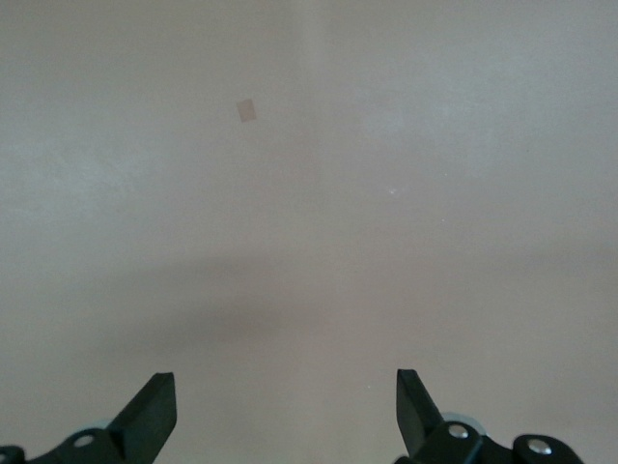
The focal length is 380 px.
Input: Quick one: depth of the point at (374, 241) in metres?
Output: 0.575 m.
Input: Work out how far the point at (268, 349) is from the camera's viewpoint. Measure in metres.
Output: 0.605 m.
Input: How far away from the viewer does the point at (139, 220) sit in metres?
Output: 0.577 m.
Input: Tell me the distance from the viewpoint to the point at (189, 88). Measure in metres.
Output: 0.545 m.
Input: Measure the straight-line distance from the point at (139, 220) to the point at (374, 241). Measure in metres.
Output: 0.363 m.
